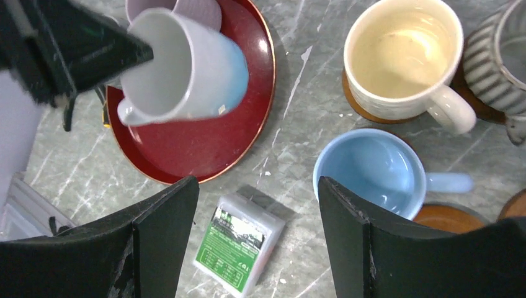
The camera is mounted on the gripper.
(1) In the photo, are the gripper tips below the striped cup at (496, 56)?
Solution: Yes.
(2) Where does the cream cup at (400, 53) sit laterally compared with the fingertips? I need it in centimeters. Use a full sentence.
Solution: Laterally, the cream cup at (400, 53) lies away from the gripper tips by 14.8 cm to the right.
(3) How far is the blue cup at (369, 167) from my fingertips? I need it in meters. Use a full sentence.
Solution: Distance from the claw tips to the blue cup at (369, 167) is estimated at 0.199 m.
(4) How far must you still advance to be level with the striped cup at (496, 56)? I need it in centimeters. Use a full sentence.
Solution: To be level with the striped cup at (496, 56), the gripper must still advance 10.5 cm.
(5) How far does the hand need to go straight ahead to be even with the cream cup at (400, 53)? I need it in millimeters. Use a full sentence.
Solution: The remaining forward travel before the fingers are even with the cream cup at (400, 53) is 182 mm.
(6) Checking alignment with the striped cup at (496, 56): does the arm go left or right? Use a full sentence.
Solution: Horizontally, the striped cup at (496, 56) is offset from the gripper to the right.
